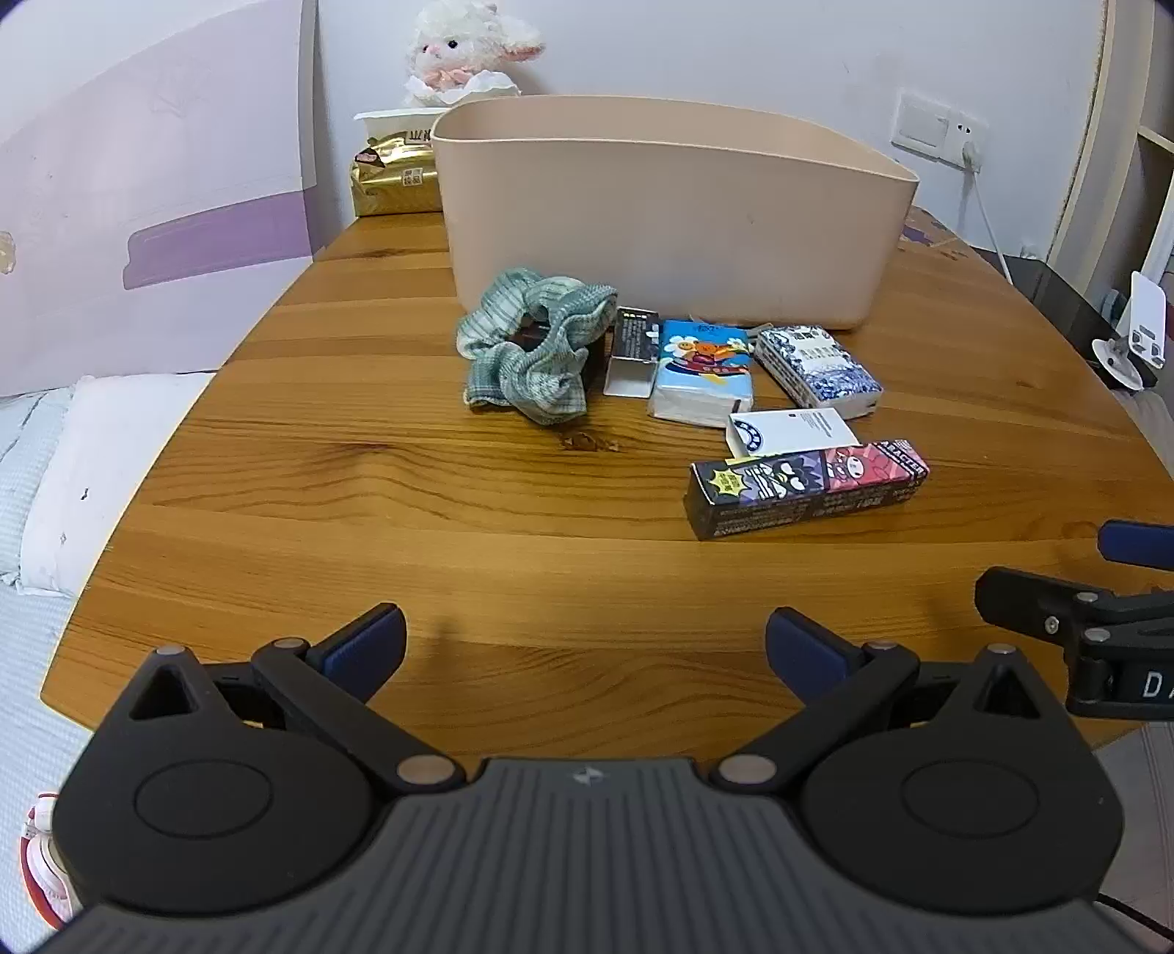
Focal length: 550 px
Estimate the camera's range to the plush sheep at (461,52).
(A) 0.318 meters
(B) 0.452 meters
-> (B) 0.452 meters
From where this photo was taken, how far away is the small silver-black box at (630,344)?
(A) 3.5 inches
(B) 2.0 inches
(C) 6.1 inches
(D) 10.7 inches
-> (D) 10.7 inches
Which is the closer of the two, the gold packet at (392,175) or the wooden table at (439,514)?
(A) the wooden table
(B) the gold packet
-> (A) the wooden table
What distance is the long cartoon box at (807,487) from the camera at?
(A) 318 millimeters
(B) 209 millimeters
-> (B) 209 millimeters
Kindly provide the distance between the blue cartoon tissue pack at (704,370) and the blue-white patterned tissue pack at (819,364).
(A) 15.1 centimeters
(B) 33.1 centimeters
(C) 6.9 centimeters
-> (C) 6.9 centimeters
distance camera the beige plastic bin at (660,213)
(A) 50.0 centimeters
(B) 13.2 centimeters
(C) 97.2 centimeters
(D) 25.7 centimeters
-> (D) 25.7 centimeters
